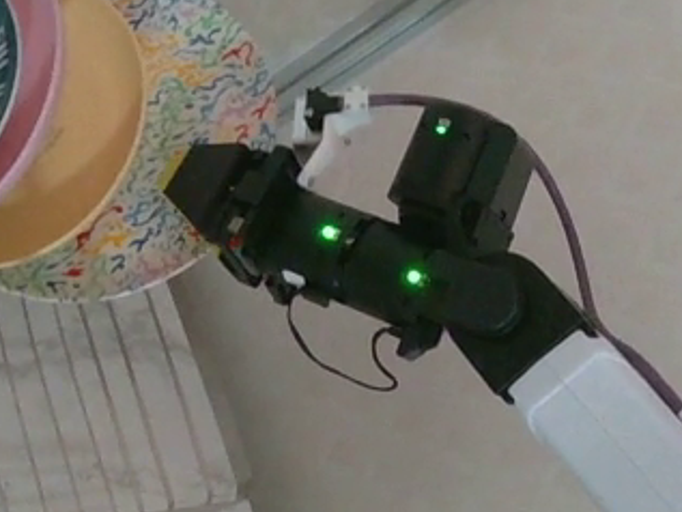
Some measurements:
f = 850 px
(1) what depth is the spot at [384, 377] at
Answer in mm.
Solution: From where the picture was taken, the spot at [384, 377] is about 775mm away.
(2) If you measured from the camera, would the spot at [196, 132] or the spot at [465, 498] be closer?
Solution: Looking at the spot at [196, 132] and the spot at [465, 498], what sits nearer the lens is the spot at [196, 132].
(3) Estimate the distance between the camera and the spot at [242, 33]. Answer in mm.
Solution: From the lens, the spot at [242, 33] is about 604mm away.
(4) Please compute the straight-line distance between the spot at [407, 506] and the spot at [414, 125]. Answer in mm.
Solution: The real-world distance between the spot at [407, 506] and the spot at [414, 125] is approximately 352mm.
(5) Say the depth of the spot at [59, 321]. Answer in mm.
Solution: The depth of the spot at [59, 321] is 651mm.
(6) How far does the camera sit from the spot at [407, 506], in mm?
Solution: Measured from the camera, the spot at [407, 506] is 741mm away.
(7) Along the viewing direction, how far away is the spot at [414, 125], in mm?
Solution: The distance between the lens and the spot at [414, 125] is 808mm.
